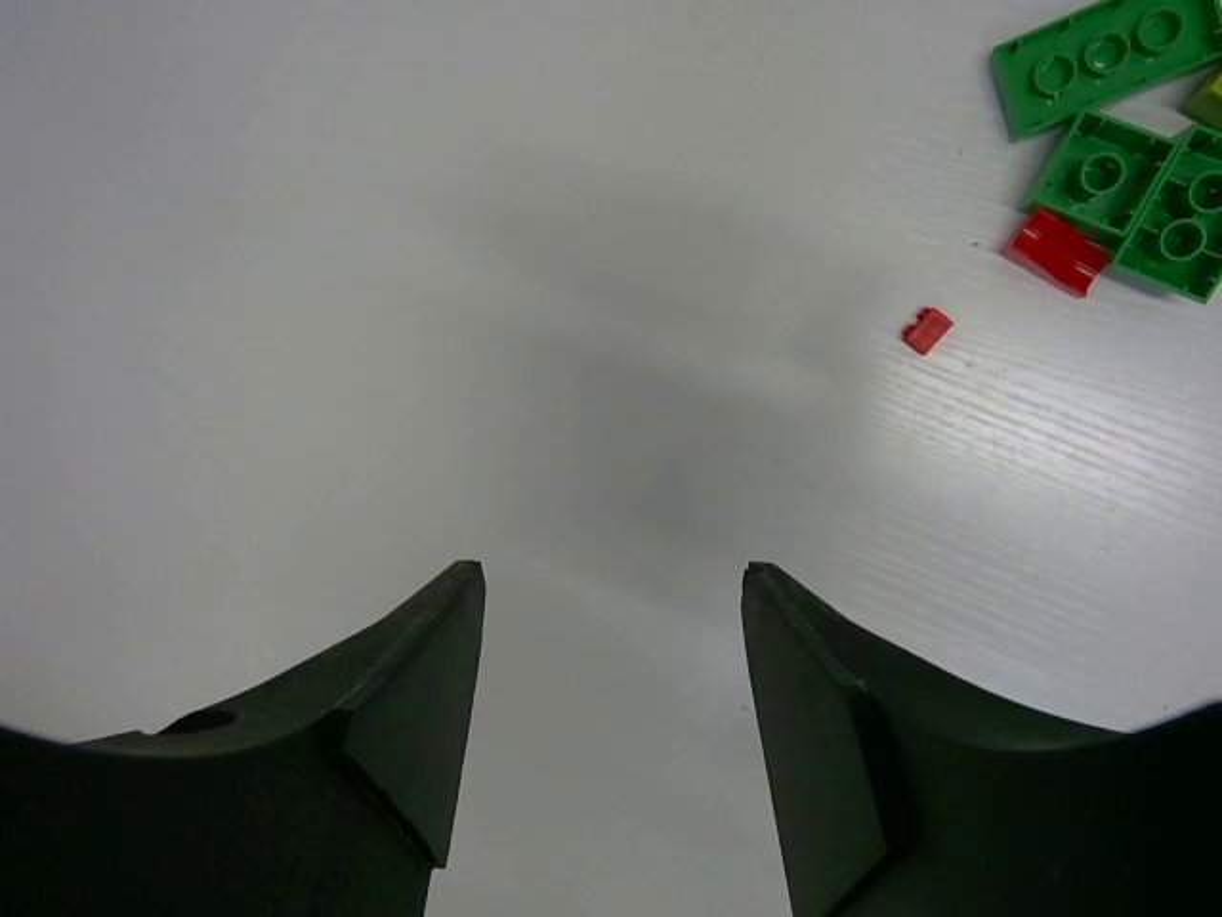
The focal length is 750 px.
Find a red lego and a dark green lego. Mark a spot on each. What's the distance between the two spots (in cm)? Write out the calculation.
Red lego: at (1045, 247), depth ≈ 25.9 cm
Dark green lego: at (1100, 176), depth ≈ 24.9 cm
Offset in the image plane ≈ 2.4 cm
Depth offset = 25.9 − 24.9 = 1.0 cm
Straight-line distance = √(offset in the image plane² + depth offset²) = √(2.4² + 1.0²) = 2.6 cm
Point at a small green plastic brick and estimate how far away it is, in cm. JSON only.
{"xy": [1114, 48], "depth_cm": 24.7}
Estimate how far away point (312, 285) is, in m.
0.350
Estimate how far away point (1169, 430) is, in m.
0.266
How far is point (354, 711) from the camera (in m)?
0.077
